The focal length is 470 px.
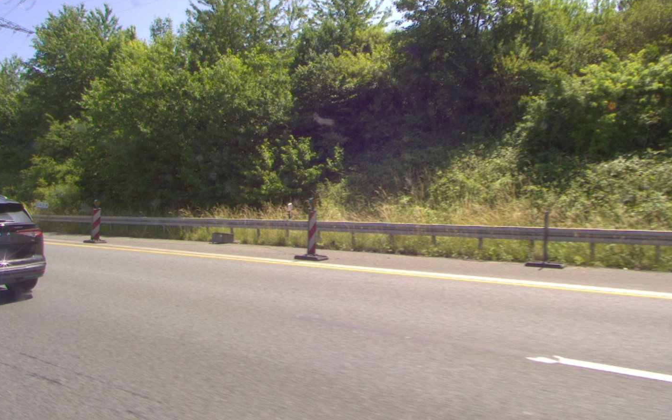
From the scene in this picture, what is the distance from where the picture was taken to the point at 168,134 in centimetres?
2230

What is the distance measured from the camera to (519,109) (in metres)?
19.3

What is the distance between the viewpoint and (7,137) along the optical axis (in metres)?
42.2

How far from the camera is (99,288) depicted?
820cm

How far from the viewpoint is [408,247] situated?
1306 centimetres

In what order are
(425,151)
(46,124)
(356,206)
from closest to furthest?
(356,206), (425,151), (46,124)

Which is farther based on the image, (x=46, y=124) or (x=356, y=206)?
(x=46, y=124)

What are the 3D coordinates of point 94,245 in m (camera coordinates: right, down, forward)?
(-7.79, 1.10, 15.83)

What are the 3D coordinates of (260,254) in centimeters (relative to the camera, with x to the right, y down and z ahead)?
(-203, 115, 1290)

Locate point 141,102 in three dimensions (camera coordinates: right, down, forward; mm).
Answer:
(-10216, -5445, 25293)

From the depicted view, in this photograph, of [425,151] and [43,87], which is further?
[43,87]

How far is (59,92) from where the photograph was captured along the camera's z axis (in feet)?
117

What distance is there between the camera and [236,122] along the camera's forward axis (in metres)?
21.9

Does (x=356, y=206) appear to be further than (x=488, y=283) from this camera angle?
Yes

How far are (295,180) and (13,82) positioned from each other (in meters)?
45.6

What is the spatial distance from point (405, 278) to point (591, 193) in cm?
766

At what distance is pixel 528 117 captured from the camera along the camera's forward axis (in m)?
16.9

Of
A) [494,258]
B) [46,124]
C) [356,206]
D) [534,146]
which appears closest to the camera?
[494,258]

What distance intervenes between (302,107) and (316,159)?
270 centimetres

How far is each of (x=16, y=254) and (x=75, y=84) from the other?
3458cm

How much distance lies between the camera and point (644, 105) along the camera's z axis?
14635mm

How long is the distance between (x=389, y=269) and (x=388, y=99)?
14140 mm

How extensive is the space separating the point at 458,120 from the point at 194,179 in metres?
12.1
